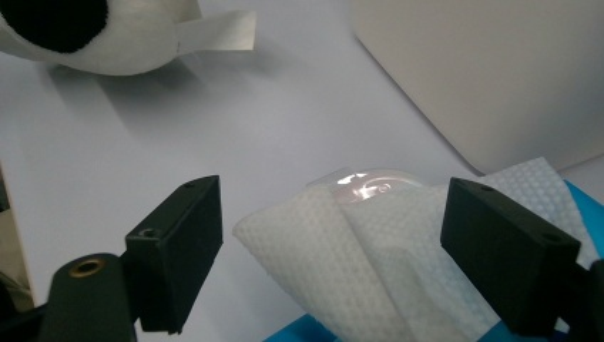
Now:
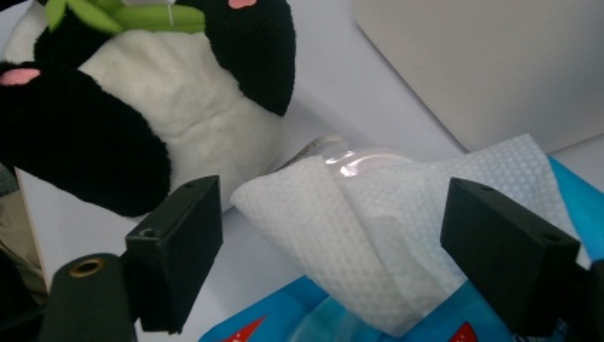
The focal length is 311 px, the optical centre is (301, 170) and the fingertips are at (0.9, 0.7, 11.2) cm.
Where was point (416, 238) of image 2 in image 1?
[430, 271]
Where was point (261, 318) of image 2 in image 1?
out of view
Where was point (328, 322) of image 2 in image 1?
out of view
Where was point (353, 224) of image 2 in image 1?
[362, 263]
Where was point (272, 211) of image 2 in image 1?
[276, 247]
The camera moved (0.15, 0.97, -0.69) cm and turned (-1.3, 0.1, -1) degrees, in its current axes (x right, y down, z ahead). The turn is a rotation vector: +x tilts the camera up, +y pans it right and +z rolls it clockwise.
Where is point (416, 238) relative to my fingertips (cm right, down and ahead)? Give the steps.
In image 1: (430, 271)
Lens distortion: small
Without the rotation = (430, 271) rotated by (1.3, -0.1, 1) degrees = (427, 265)
Disparity in y = 265 - 238 = 27 px
Pixels from centre = 265 - 170 = 95 px
Depth = (focal length * move down - pixels from centre * move ahead) / disparity = (311 * 0.97 - 95 * (-0.69)) / 27 = (301.67 - (-65.55)) / 27 = 367.22 / 27 = 13.6 cm
Right of the camera = (x - centre x) * depth / focal length = (416 - 301) * 13.6 / 311 = 5.0 cm
Down from the camera = (y - centre y) * depth / focal length = (238 - 170) * 13.6 / 311 = 3.0 cm
From the fingertips = (right, down, depth) - fingertips = (5.0, 3.0, 13.6) - (0.9, 0.7, 11.2) = (4.1, 2.3, 2.4) cm
Between the fingers? no
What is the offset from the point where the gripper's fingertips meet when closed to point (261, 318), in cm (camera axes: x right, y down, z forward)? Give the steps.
In image 1: out of view, so can't triangulate
Depth: about 12.3 cm
Right of the camera = (x - centre x) * depth / focal length = (261 - 301) * 12.3 / 311 = -1.6 cm
Down from the camera = (y - centre y) * depth / focal length = (318 - 170) * 12.3 / 311 = 5.9 cm
From the fingertips = (right, down, depth) - fingertips = (-1.6, 5.9, 12.3) - (0.9, 0.7, 11.2) = (-2.5, 5.2, 1.1) cm
Between the fingers? no
